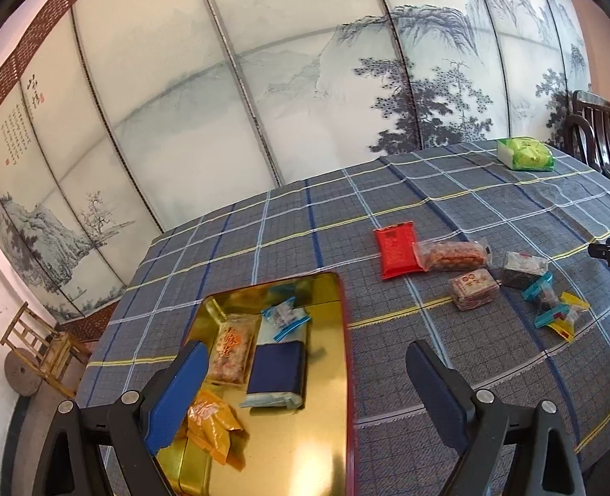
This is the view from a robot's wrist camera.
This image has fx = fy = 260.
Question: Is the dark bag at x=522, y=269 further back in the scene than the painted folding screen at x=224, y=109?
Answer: Nope.

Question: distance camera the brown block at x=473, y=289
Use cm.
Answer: The brown block at x=473, y=289 sits about 22.6 centimeters away.

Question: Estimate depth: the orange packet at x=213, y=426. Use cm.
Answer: The camera is 17.9 centimeters from the orange packet at x=213, y=426.

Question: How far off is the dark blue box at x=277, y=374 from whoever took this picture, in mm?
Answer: 228 millimeters or so.

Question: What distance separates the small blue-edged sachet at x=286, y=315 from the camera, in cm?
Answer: Its depth is about 25.8 centimeters.

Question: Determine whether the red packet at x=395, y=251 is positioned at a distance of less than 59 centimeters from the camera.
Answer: Yep.

